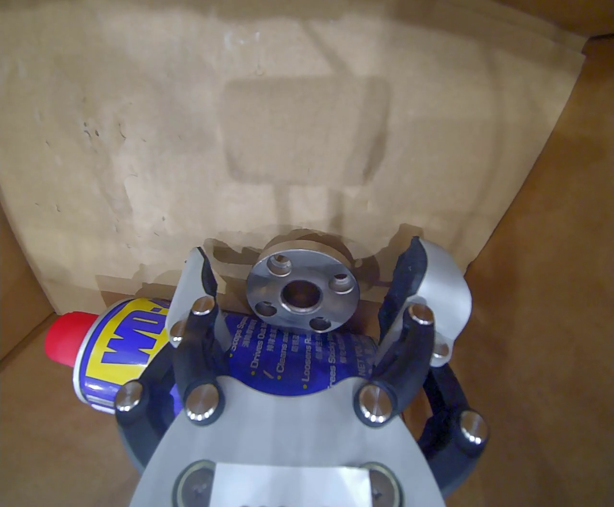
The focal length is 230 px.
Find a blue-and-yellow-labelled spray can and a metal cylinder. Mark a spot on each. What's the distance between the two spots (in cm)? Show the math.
Blue-and-yellow-labelled spray can: pixel (109, 349), depth: about 10.8 cm
Metal cylinder: pixel (301, 284), depth: about 11.6 cm
Difference in the image plane: about 10.0 cm
Depth difference = 11.6 - 10.8 = 0.8 cm
Distance = sqrt(difference in the image plane^2 + depth difference^2) = sqrt(10.0^2 + 0.8^2) = 10.0 cm
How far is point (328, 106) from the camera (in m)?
0.09
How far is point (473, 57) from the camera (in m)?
0.07
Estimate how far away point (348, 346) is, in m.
0.12
